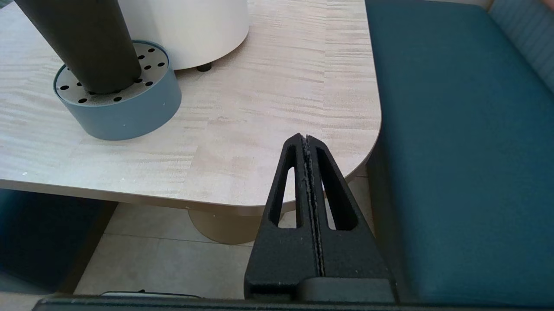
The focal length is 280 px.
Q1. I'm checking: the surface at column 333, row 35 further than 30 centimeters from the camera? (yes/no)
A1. yes

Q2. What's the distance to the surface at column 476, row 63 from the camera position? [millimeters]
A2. 894 millimeters

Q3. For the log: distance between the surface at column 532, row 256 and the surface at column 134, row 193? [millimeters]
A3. 688 millimeters

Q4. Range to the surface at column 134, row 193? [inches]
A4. 10.5 inches

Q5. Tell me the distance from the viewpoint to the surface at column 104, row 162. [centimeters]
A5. 28.9 centimeters

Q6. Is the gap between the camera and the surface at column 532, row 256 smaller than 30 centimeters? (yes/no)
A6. no

